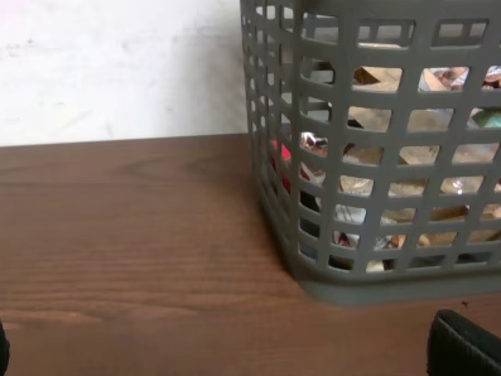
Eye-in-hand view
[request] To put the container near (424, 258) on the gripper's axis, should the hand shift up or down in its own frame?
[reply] Go down.
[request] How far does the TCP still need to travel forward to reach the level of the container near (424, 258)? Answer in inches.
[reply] Something like 7.1 in.
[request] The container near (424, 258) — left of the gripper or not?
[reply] No.
